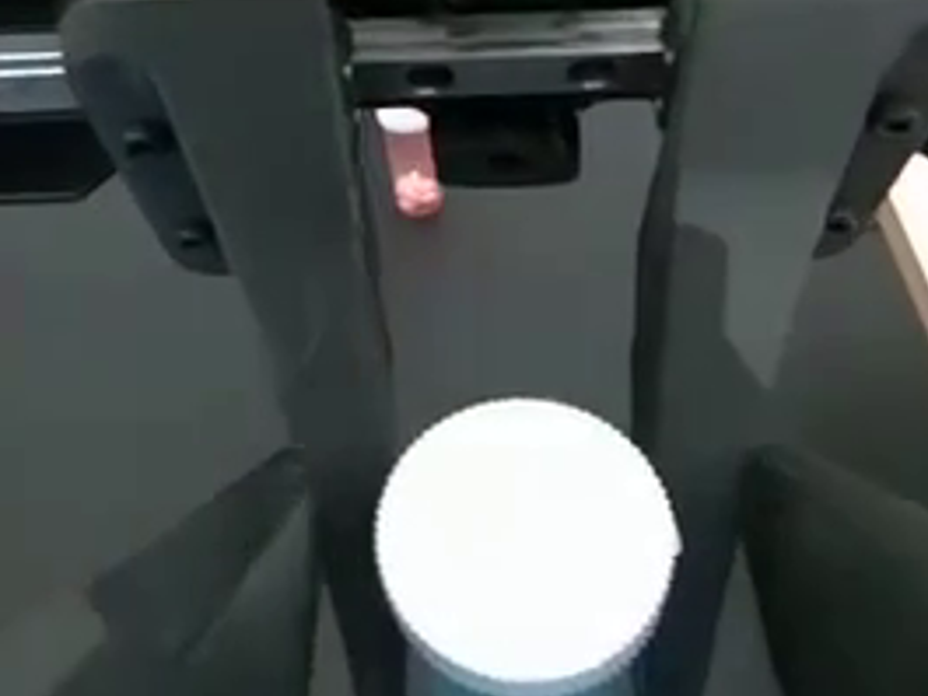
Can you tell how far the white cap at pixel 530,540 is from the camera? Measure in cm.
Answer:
Along the camera's viewing axis, the white cap at pixel 530,540 is 10.2 centimetres out.
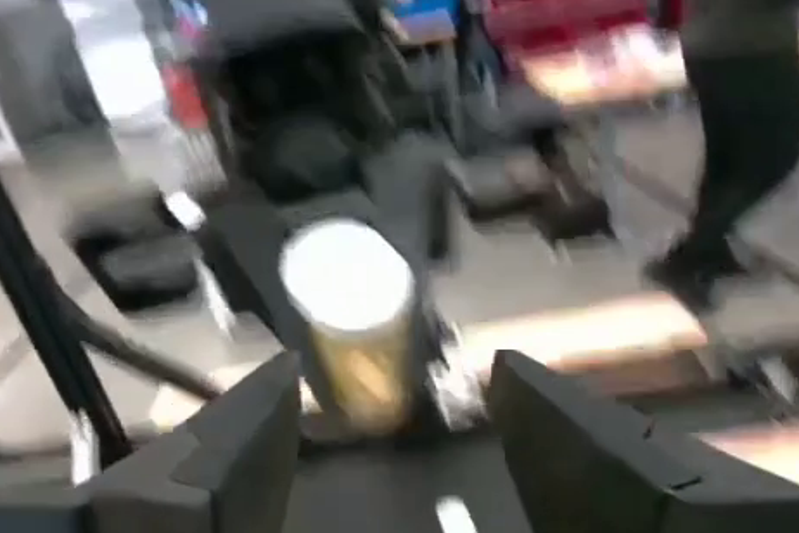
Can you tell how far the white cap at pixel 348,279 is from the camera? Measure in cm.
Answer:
Along the camera's viewing axis, the white cap at pixel 348,279 is 13.1 centimetres out.
